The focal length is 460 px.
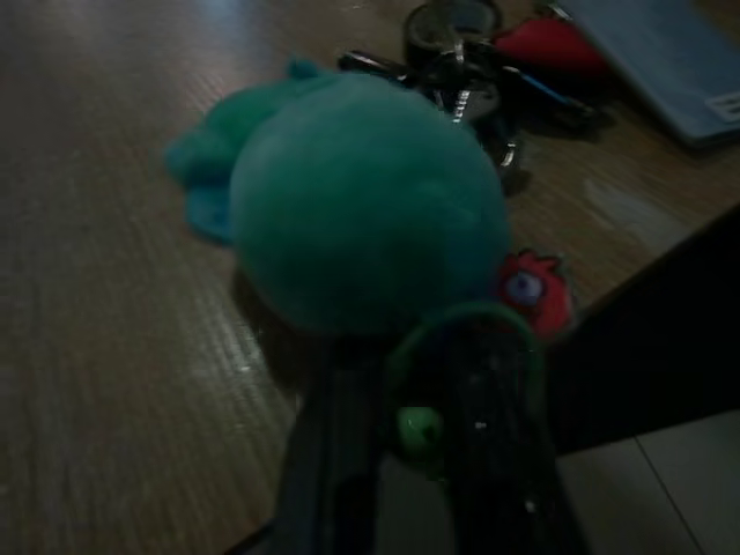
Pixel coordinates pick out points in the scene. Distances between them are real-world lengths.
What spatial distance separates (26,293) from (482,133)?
15.4 centimetres

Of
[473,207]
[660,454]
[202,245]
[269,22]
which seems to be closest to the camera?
[473,207]

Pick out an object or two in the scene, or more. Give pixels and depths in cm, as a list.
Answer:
- green bead [419,428]: 8.6 cm
- keys [464,69]: 16.3 cm
- plush [363,202]: 8.5 cm

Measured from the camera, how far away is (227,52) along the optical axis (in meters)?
0.224

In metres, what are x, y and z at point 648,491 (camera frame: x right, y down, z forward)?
(0.468, 0.345, 0.786)

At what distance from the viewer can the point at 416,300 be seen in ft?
0.296

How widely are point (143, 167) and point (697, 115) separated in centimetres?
20.1

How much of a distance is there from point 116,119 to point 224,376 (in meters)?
0.138

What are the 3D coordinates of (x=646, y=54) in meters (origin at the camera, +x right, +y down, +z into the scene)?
(0.108, -0.090, 0.180)

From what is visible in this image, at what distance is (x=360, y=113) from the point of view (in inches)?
3.62

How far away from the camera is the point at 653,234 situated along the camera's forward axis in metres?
0.142

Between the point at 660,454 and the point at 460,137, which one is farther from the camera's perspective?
the point at 660,454

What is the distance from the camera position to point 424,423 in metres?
0.086

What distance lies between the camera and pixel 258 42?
230 mm

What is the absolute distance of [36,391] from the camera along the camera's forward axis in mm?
120

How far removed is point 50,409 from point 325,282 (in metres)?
0.082

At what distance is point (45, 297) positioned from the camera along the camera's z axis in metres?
0.138

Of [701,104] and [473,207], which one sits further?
[701,104]
